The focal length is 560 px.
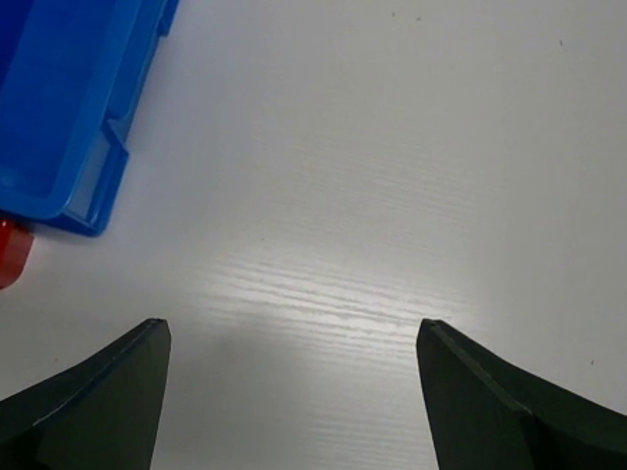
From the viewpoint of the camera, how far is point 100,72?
10.25 inches

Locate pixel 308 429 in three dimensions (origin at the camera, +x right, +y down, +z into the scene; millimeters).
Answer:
(-3, 115, 324)

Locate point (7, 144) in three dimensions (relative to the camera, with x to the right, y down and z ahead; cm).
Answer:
(-18.3, -5.4, 32.8)

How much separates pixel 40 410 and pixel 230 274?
0.250 metres

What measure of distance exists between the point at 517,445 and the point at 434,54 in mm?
328

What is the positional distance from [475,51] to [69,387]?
35.1 centimetres

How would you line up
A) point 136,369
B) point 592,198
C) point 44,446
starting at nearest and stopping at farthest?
point 44,446, point 136,369, point 592,198

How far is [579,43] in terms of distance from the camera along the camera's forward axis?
1.260 feet

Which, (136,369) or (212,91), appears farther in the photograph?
(212,91)

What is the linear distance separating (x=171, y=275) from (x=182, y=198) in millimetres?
48

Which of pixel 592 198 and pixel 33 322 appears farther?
pixel 592 198

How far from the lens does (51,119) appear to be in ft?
1.095

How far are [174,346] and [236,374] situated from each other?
0.040 metres

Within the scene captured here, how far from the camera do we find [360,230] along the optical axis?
1.137ft

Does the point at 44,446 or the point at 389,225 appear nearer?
the point at 44,446

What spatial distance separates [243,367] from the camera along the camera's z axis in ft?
1.069

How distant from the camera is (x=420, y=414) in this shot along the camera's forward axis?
0.333 m

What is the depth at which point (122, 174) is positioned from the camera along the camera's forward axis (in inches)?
12.91

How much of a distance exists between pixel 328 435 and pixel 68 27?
0.971 feet

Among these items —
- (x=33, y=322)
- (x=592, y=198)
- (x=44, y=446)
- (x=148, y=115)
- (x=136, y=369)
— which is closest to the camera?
(x=44, y=446)

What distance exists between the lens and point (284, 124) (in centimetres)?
35.2

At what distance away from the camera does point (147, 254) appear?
33.0 centimetres

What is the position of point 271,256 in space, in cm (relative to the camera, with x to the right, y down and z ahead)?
(-2.6, 1.3, 33.8)
